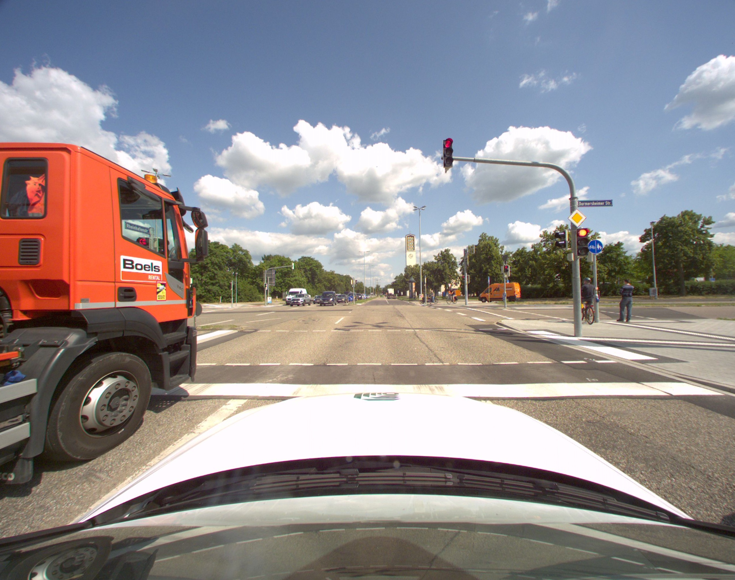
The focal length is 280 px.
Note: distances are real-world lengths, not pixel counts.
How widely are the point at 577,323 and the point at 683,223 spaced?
32.9 meters

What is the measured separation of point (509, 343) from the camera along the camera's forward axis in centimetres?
758

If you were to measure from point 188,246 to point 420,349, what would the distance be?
5332mm

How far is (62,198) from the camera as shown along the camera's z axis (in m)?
2.37

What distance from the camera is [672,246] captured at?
103 ft

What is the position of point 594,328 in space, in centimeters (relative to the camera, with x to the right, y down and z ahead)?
(780, 139, 968)

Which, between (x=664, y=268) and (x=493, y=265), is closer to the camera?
(x=664, y=268)

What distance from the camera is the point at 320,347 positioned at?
7.41 meters

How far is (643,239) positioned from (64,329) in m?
47.3

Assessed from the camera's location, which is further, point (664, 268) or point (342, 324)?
point (664, 268)

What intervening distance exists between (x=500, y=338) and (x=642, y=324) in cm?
667

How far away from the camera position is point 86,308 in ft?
8.24

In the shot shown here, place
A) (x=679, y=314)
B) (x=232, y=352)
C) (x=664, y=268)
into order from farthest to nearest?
(x=664, y=268) > (x=679, y=314) > (x=232, y=352)

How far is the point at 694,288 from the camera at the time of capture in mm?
36184

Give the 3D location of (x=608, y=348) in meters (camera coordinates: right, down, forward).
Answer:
(5.66, 1.42, 6.59)

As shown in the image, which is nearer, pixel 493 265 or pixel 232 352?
pixel 232 352

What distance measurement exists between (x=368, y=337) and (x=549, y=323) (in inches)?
302

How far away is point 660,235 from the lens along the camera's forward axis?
32.0m

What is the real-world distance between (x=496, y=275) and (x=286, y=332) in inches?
1957

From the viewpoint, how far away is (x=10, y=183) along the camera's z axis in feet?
8.19

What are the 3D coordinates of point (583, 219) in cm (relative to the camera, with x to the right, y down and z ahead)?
(631, -205, 824)

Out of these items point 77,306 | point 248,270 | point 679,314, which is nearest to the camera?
point 77,306

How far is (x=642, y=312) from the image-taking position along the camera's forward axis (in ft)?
48.3
